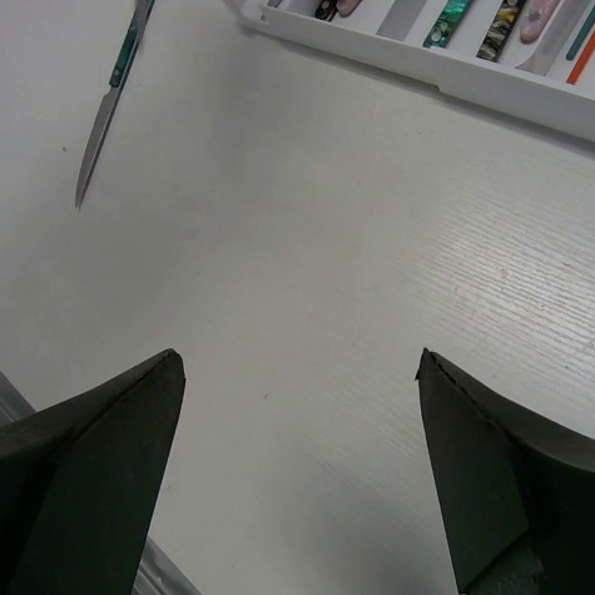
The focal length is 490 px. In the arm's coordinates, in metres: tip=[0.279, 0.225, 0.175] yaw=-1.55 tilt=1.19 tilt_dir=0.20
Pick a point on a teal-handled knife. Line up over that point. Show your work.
Teal-handled knife: pixel (122, 69)
Where the gripper would land: (420, 401)
Offset right in the image: about -0.262 m
Offset up in the image: about 0.311 m
Image right, in the arm's axes = (cos(yaw), sin(yaw)) = (cos(-1.55), sin(-1.55)) = (0.021, -1.000)
Image up, in the arm's axes = (-sin(yaw), cos(yaw)) = (1.000, 0.021)
Move = offset right * image right + offset up * image up = -0.262 * (0.021, -1.000) + 0.311 * (1.000, 0.021) = (0.305, 0.269) m
Goal = tip + move = (0.279, 0.225) + (0.305, 0.269) = (0.584, 0.494) m
Length of the move = sqrt(0.305^2 + 0.269^2) = 0.407 m
Lined up already (within 0.02 m)? 0.407 >= 0.02, so no
